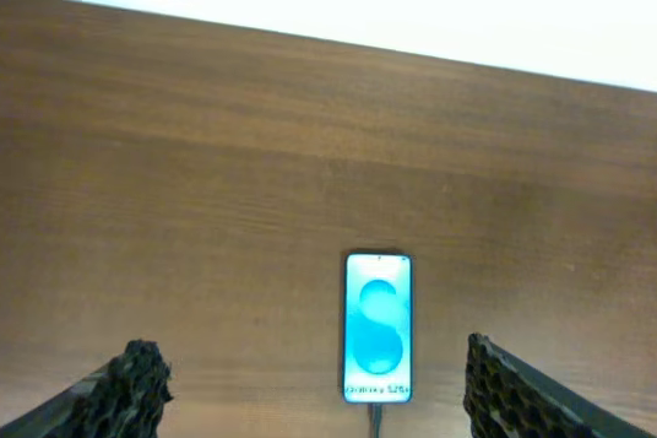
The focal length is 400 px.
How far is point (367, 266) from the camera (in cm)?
44.5
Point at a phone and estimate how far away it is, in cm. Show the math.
Pixel: (379, 271)
Opposite edges: (378, 253), (378, 401)
Size in the image = 401 − 253 = 148 px
Real size ≈ 15.9 cm
Depth = focal length × real size / size in the image = 400 × 15.9 / 148 = 43.0 cm
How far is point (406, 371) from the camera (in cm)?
43.2
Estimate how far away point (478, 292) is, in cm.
46.5
